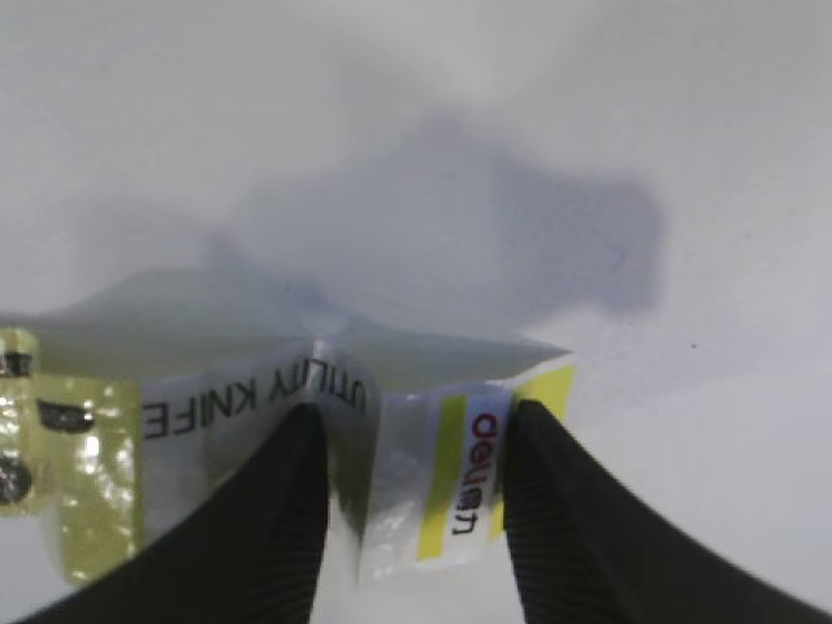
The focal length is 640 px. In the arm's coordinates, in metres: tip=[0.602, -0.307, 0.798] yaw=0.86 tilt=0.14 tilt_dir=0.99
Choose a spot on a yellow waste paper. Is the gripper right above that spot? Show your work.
Yellow waste paper: at (450, 468)
Spot straight below the gripper: (412, 421)
Offset right in the picture ~ 0.005 m
Offset up in the picture ~ -0.002 m
Picture right, in the arm's axes = (cos(yaw), sin(yaw)) = (cos(0.86), sin(0.86)) = (0.652, 0.758)
Picture up, in the arm's axes = (-sin(yaw), cos(yaw)) = (-0.758, 0.652)
Move = offset right * picture right + offset up * picture up = 0.005 * (0.652, 0.758) + (-0.002) * (-0.758, 0.652) = (0.005, 0.002) m
Goal = tip + move = (0.602, -0.307) + (0.005, 0.002) = (0.607, -0.305) m
Distance to move = sqrt(0.005**2 + 0.002**2) = 0.005 m
Lined up (within 0.02 m)? 0.005 < 0.02, so yes
